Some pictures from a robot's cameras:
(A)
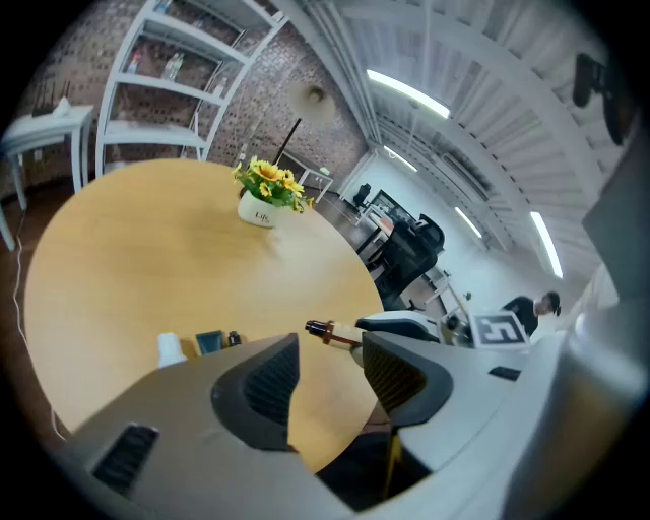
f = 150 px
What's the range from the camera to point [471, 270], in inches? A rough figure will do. 164 inches or so.
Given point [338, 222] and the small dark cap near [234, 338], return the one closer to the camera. Closer: the small dark cap near [234, 338]
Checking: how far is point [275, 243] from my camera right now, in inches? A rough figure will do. I'd say 17 inches.
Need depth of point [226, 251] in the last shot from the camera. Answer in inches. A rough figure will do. Point [226, 251] in the last shot sits about 12 inches away.
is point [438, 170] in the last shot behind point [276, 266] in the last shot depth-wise Yes
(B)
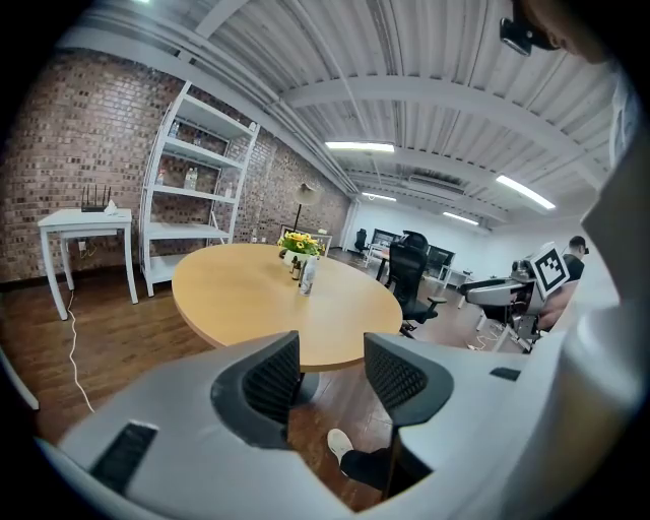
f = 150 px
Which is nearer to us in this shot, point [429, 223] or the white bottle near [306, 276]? The white bottle near [306, 276] is nearer the lens.
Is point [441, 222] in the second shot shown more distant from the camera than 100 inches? Yes
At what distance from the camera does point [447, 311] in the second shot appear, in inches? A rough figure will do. 108 inches, roughly.
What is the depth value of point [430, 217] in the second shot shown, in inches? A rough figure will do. That's 187 inches.
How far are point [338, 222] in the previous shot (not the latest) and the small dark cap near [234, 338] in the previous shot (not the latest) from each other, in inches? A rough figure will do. The distance is about 146 inches.
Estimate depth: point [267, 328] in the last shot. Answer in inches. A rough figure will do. 13 inches or so.
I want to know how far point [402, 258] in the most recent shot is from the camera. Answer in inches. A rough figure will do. It's 52 inches away.
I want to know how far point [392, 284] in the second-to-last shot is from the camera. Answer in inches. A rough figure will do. Depth: 45 inches.
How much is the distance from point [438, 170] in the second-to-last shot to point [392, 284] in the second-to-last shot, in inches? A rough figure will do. They're about 164 inches apart.
